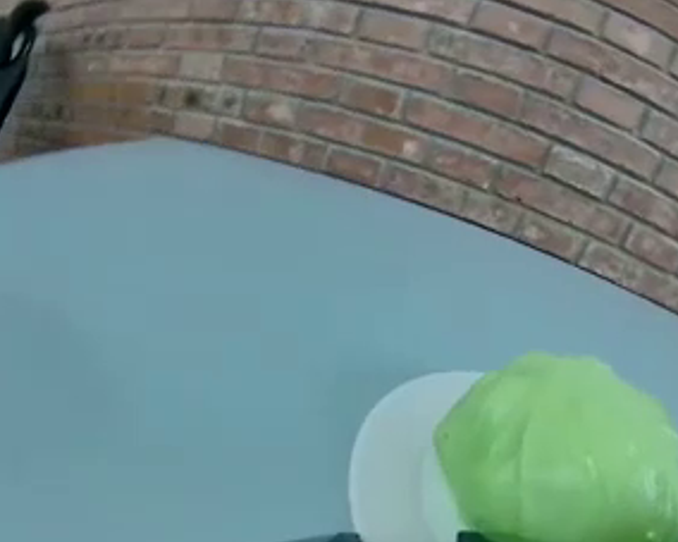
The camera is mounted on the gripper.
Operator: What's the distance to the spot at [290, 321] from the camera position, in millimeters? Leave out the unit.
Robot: 225
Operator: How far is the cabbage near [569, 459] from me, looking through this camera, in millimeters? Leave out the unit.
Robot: 77
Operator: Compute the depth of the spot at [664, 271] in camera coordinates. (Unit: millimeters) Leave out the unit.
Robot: 466
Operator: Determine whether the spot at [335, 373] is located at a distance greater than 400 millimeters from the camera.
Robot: no
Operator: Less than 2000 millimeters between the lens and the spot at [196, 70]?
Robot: yes
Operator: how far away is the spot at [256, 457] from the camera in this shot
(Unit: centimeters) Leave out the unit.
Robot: 13
